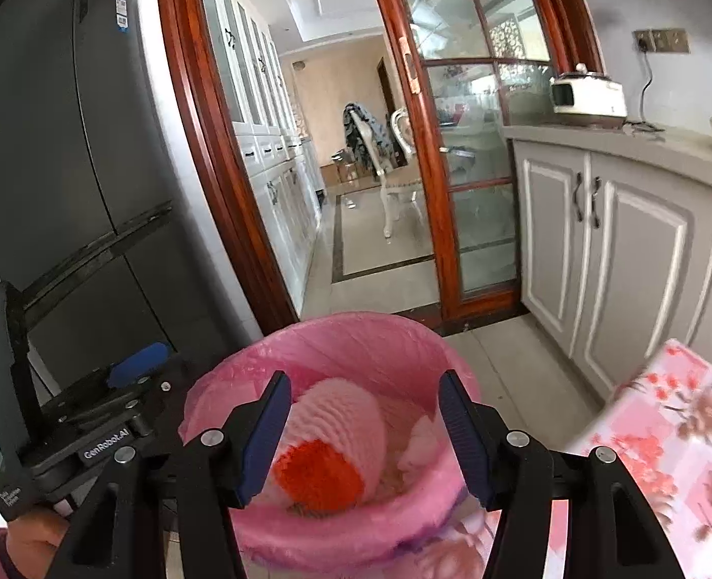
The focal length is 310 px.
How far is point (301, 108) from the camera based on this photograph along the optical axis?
4.500 meters

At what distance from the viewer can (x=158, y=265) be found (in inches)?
29.66

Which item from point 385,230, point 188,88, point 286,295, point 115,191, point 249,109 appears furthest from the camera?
point 385,230

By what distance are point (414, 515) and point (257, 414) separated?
0.117 m

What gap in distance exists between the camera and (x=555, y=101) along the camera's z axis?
2.427 ft

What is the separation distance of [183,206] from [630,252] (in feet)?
4.221

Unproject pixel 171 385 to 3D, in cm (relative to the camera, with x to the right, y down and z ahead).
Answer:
(-10.3, 5.2, 14.7)

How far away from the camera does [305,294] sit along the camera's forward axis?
1.951 meters

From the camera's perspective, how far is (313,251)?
8.583 feet

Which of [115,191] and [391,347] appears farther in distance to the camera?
[115,191]

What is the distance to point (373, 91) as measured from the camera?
4637 mm

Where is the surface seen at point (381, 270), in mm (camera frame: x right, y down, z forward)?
(160, -121, 1981)

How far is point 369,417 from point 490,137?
3.813 feet

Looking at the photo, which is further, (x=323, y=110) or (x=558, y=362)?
(x=323, y=110)

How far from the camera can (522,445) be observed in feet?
0.225

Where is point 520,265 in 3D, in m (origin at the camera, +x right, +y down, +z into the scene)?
(0.722, -0.109, 1.240)

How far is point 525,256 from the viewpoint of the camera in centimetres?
103.6

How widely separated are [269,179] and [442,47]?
3.642 feet

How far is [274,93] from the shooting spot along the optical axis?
2.177 meters

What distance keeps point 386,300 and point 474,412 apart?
1.573 metres

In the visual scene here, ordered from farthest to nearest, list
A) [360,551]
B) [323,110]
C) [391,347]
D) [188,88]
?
1. [323,110]
2. [188,88]
3. [391,347]
4. [360,551]

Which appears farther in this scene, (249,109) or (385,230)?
(385,230)

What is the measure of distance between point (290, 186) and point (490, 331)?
5.399 ft
